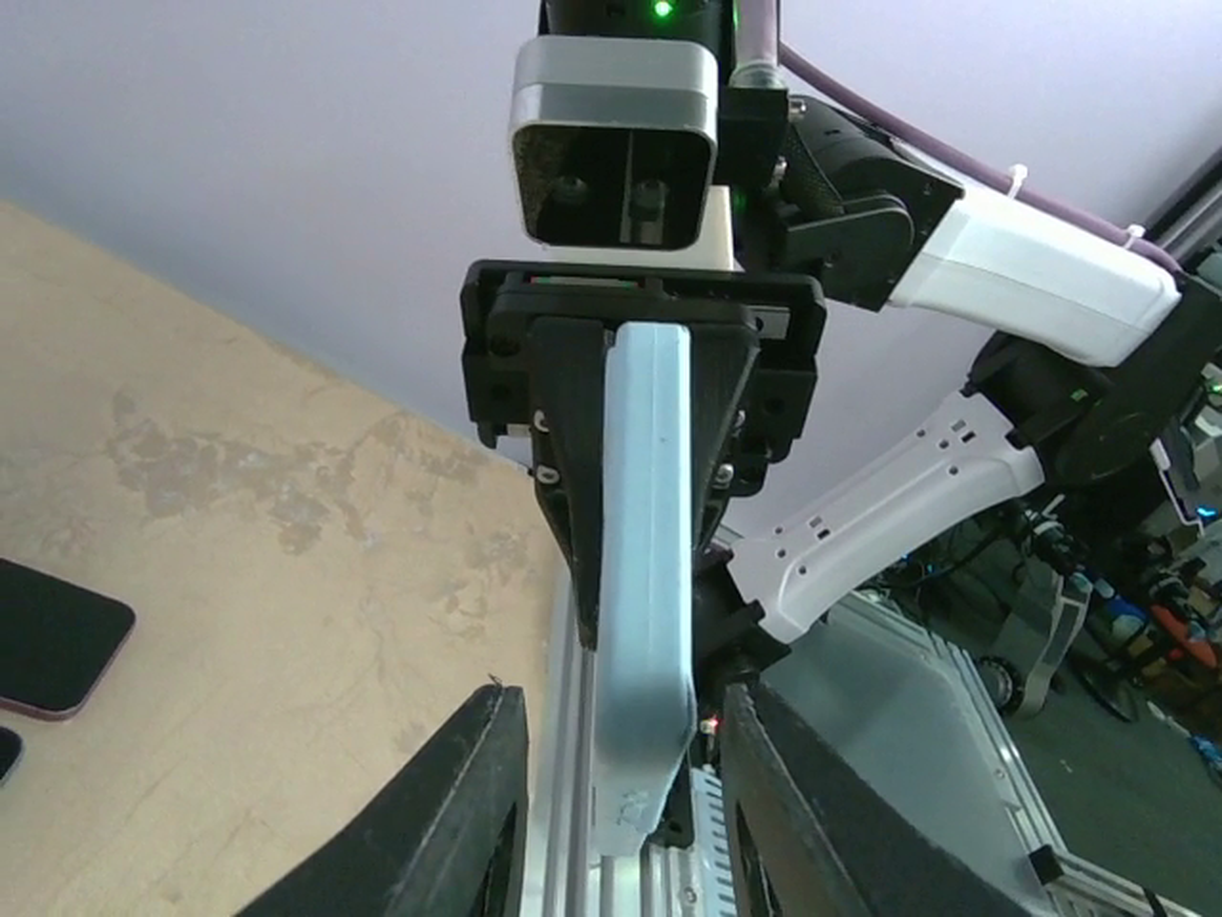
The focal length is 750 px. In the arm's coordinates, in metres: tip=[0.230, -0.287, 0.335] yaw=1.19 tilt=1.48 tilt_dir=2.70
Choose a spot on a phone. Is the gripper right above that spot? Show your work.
Phone: at (62, 631)
Going straight down, the gripper lands at: (623, 725)
Error right in the image ≈ -0.145 m
Error up in the image ≈ 0.207 m
Image right, in the arm's axes = (cos(yaw), sin(yaw)) = (cos(1.19), sin(1.19)) = (0.372, 0.928)
Image up, in the arm's axes = (-sin(yaw), cos(yaw)) = (-0.928, 0.372)
Move = error right × image right + error up × image up = -0.145 × (0.372, 0.928) + 0.207 × (-0.928, 0.372) = (-0.246, -0.058) m
Goal = tip + move = (0.230, -0.287) + (-0.246, -0.058) = (-0.016, -0.345) m
Length of the move = √((-0.246)² + (-0.058)²) = 0.253 m
Lined up (within 0.02 m)? 0.253 ≥ 0.02, so no
